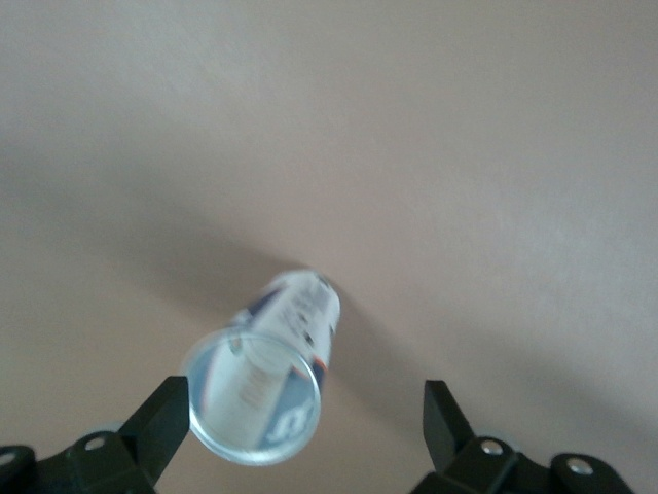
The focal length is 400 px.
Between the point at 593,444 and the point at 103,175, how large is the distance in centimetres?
57.7

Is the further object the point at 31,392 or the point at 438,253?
the point at 31,392

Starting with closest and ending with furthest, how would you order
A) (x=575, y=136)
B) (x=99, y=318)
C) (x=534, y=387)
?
(x=575, y=136)
(x=534, y=387)
(x=99, y=318)

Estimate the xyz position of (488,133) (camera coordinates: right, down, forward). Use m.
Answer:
(0.148, -0.112, 0.376)

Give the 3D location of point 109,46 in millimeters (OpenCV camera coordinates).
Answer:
(-223, -205, 395)

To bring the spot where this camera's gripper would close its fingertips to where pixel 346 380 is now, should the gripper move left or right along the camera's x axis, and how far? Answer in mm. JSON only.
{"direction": "right", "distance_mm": 26}

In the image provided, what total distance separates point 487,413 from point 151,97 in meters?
0.471

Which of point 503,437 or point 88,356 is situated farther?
point 88,356

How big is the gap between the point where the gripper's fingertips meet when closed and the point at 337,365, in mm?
260

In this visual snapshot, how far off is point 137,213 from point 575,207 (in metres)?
0.437

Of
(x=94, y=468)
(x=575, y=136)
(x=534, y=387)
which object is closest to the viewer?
(x=94, y=468)

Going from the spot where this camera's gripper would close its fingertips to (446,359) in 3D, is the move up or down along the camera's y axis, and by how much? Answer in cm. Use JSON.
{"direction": "down", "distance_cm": 4.8}

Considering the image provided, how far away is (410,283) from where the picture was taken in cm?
40.0

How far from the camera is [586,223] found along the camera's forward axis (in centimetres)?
37.8

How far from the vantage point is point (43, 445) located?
0.459 metres

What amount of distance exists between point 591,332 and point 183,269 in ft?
1.373

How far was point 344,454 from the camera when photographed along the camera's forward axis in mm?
430

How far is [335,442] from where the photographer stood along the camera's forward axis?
42.9 centimetres

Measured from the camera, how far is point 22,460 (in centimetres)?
10.1

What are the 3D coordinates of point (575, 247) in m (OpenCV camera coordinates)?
(0.235, -0.004, 0.382)

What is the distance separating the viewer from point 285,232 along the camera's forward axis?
40.4 centimetres

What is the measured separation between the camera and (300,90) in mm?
385

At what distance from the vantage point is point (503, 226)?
385mm

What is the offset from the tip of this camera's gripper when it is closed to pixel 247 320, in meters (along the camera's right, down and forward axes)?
(-0.042, -0.020, 0.079)

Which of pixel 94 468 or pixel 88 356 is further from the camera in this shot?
pixel 88 356

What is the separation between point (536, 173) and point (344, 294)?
0.218 metres

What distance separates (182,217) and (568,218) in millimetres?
382
